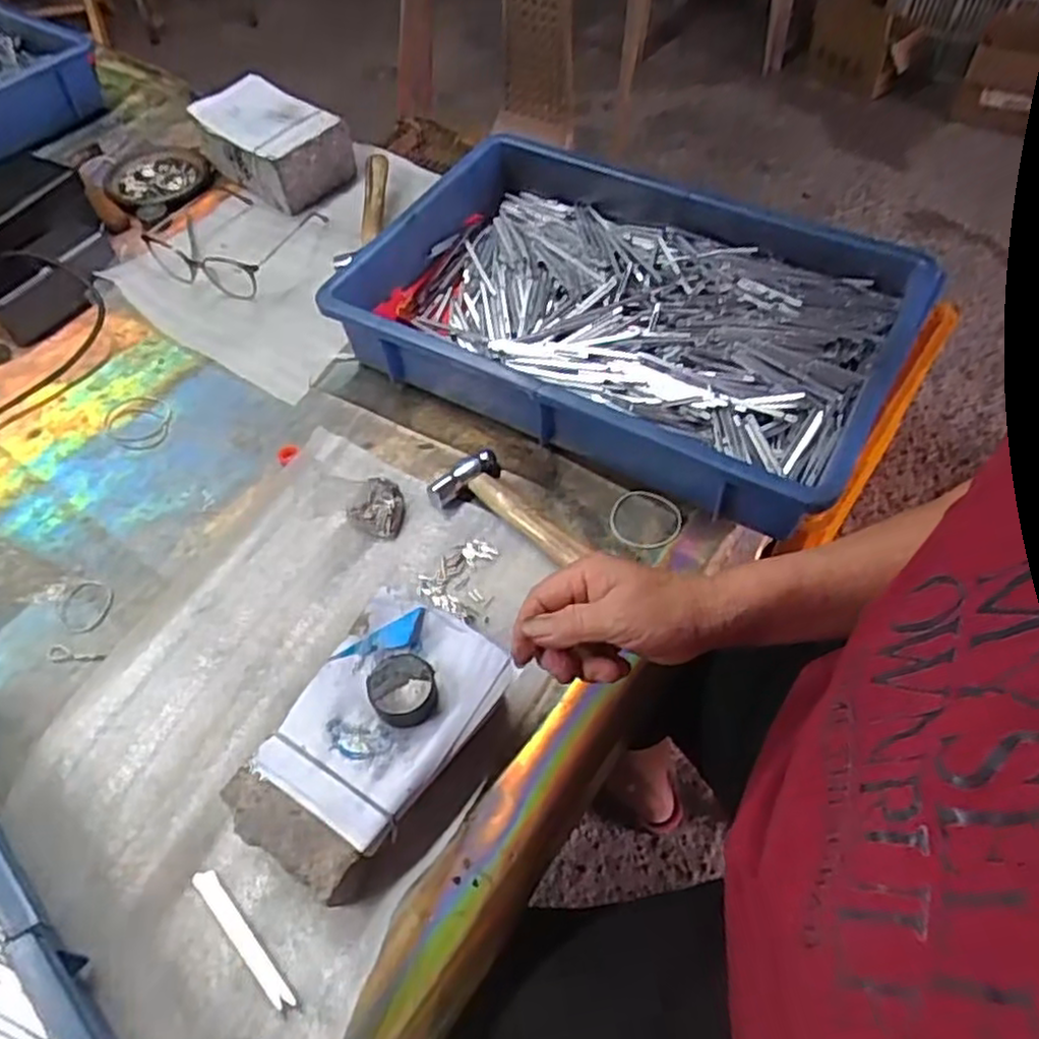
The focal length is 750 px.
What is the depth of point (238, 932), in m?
0.42
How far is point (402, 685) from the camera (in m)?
0.44
